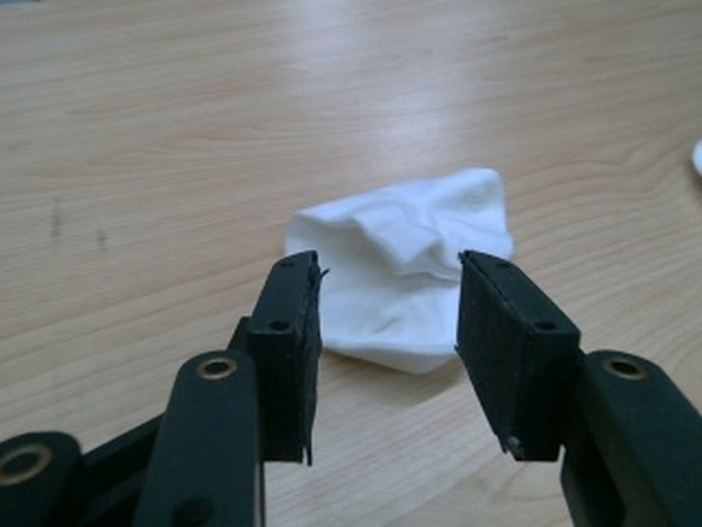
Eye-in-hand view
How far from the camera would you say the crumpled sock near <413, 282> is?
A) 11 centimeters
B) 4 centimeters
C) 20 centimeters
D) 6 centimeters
C
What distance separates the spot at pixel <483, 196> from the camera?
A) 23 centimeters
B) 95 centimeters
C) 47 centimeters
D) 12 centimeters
A
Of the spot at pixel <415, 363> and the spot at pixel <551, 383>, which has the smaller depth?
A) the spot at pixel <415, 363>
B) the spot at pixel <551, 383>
B
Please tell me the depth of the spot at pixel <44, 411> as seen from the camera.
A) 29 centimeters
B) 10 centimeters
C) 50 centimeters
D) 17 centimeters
D
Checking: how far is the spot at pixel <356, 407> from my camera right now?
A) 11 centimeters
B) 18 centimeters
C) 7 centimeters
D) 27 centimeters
B
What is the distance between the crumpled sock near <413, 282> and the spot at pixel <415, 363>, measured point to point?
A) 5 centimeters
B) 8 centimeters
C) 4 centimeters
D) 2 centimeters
C
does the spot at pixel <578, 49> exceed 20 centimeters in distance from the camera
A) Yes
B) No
A
